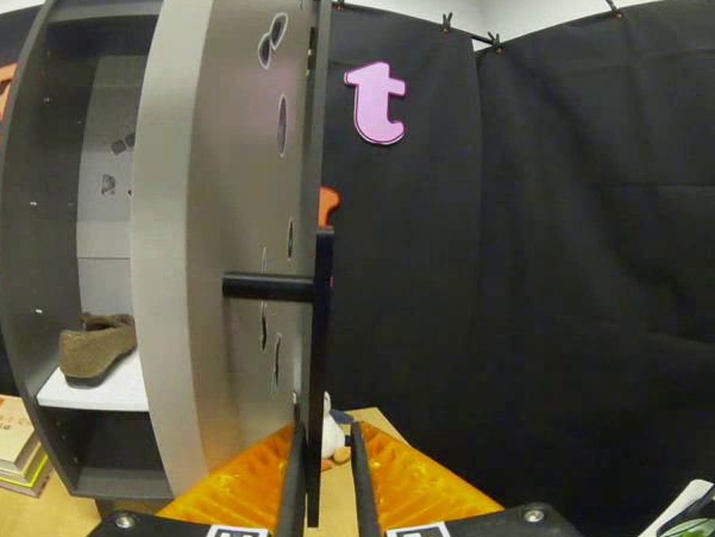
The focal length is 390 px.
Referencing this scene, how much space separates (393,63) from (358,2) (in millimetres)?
338

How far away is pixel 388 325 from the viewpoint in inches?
43.80

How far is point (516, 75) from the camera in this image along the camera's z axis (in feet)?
3.399

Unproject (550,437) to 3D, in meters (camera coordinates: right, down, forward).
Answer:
(0.569, 0.556, 0.932)

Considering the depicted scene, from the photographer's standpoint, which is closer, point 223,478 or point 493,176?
point 223,478

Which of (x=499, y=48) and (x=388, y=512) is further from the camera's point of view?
(x=499, y=48)

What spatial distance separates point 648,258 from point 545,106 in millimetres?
581

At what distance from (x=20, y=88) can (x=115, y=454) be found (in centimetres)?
65.1

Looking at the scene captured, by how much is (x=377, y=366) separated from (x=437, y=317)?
0.803ft

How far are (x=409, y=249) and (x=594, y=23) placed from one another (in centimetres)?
101.1

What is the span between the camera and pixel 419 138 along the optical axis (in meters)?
1.085

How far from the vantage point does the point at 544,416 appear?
3.158ft

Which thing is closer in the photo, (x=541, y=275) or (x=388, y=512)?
(x=388, y=512)

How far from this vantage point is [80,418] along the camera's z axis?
517mm

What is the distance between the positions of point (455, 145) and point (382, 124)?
0.808ft

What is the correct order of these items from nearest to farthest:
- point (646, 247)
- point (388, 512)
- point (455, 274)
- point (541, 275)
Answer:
point (388, 512) < point (646, 247) < point (541, 275) < point (455, 274)

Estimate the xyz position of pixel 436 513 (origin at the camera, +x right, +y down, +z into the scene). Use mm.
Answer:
(22, 73, 81)

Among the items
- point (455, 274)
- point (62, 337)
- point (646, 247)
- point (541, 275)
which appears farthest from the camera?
point (455, 274)

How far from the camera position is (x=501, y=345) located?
111.4 cm

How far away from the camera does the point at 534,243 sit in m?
1.036

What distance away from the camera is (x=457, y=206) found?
3.752 ft

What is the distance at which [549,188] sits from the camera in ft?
3.250

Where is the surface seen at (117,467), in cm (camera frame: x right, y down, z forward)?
(-38.1, 37.7, 46.5)
